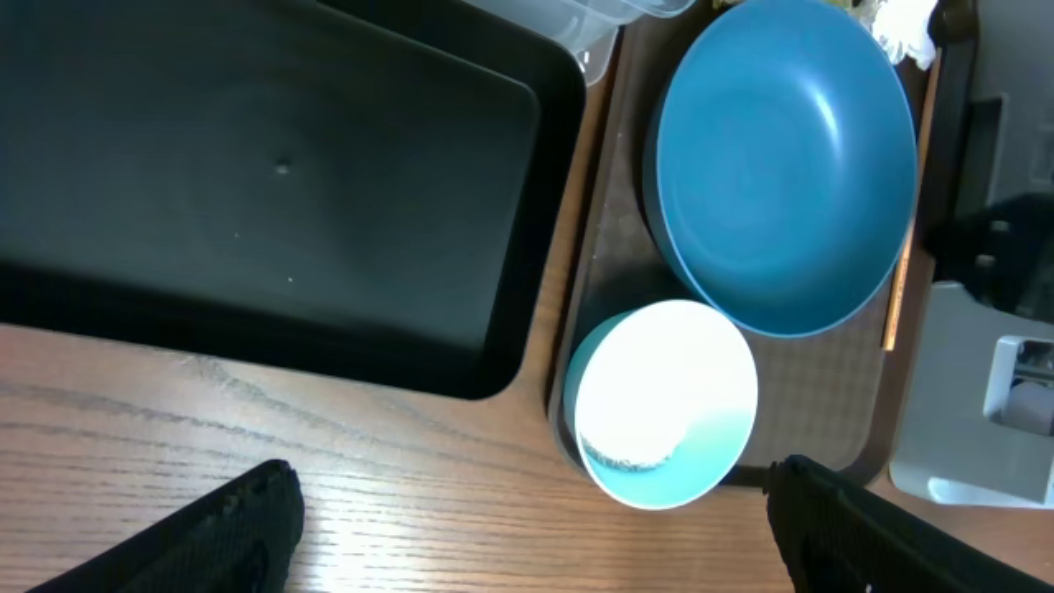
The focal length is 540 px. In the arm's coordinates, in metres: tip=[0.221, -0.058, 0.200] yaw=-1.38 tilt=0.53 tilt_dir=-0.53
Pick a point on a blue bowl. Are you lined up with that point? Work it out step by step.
Blue bowl: pixel (781, 173)
Spot straight below the gripper: (389, 336)
Gap right in the picture ≈ 0.261 m
Gap up in the picture ≈ 0.103 m
Picture right, in the arm's axes = (cos(yaw), sin(yaw)) = (cos(-1.38), sin(-1.38)) = (0.190, -0.982)
Picture up, in the arm's axes = (-sin(yaw), cos(yaw)) = (0.982, 0.190)
Move = gap right × picture right + gap up × picture up = 0.261 × (0.190, -0.982) + 0.103 × (0.982, 0.190) = (0.151, -0.237) m
Goal = tip + move = (0.221, -0.058) + (0.151, -0.237) = (0.372, -0.295) m
Length of the move = √(0.151² + (-0.237)²) = 0.281 m
Lined up (within 0.02 m)? 0.281 ≥ 0.02, so no
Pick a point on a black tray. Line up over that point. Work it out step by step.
Black tray: pixel (287, 158)
Spot straight below the gripper: (389, 336)
Gap right in the picture ≈ -0.049 m
Gap up in the picture ≈ 0.091 m
Picture right, in the arm's axes = (cos(yaw), sin(yaw)) = (cos(-1.38), sin(-1.38)) = (0.190, -0.982)
Picture up, in the arm's axes = (-sin(yaw), cos(yaw)) = (0.982, 0.190)
Move = gap right × picture right + gap up × picture up = -0.049 × (0.190, -0.982) + 0.091 × (0.982, 0.190) = (0.080, 0.065) m
Goal = tip + move = (0.221, -0.058) + (0.080, 0.065) = (0.301, 0.007) m
Length of the move = √(0.080² + 0.065²) = 0.103 m
Lined up already (within 0.02 m)? 0.103 ≥ 0.02, so no
